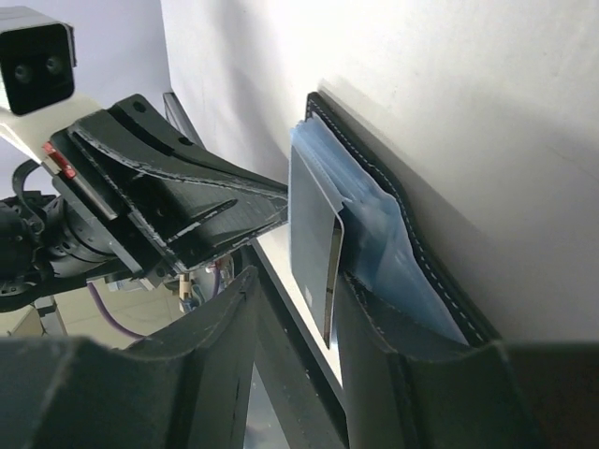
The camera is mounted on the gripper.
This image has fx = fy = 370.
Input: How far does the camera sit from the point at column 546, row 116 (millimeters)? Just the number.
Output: 80
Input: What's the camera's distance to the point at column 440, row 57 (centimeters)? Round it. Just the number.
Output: 10
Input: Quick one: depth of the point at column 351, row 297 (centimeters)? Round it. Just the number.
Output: 11
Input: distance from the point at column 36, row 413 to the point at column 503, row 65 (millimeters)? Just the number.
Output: 105
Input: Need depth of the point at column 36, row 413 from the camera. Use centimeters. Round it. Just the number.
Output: 3
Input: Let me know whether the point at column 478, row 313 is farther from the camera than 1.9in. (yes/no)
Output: yes
